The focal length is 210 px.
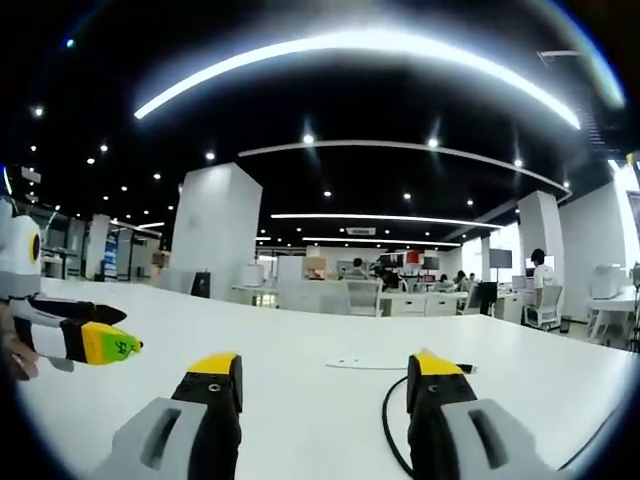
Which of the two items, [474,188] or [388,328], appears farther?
[474,188]

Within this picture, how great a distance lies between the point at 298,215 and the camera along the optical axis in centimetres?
523.7

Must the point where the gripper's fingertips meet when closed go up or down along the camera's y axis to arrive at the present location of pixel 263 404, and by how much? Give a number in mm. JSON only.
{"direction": "down", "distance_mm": 156}

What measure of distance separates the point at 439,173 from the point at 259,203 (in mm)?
3345

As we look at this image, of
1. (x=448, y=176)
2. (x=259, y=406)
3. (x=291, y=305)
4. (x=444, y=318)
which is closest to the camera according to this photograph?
(x=259, y=406)

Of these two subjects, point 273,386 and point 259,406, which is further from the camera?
point 273,386

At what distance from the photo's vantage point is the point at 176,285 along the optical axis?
4.214 feet

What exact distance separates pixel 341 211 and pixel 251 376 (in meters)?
5.10

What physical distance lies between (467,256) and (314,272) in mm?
4659

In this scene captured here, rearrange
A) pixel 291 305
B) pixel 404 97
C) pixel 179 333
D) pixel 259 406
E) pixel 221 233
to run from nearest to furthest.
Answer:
pixel 259 406
pixel 179 333
pixel 291 305
pixel 404 97
pixel 221 233

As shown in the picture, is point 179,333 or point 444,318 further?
point 444,318

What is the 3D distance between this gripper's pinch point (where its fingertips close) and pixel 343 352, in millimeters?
397

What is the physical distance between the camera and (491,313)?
1.85m

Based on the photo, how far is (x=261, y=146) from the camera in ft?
9.50

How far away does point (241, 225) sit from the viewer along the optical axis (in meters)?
3.06

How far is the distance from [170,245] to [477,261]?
7.38 m

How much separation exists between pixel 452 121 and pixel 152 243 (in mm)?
7285

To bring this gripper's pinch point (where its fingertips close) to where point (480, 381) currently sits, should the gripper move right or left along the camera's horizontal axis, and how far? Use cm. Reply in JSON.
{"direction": "right", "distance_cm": 27.3}

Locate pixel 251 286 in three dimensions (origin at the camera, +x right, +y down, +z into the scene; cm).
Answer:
(-90.3, 42.2, 257.4)

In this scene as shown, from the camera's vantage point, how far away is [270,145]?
288.5 cm

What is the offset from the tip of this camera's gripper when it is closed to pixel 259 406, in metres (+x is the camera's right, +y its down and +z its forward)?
(-0.098, 0.155, 0.099)

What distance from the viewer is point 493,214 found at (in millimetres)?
4146

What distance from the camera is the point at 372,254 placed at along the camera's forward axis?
5379 mm

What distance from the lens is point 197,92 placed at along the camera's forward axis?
5.395 ft

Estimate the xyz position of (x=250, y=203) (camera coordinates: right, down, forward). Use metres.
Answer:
(-1.183, -0.821, 3.281)

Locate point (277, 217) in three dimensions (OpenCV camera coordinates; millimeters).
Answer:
(-1171, -935, 5388)

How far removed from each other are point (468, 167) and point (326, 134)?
101.19 inches
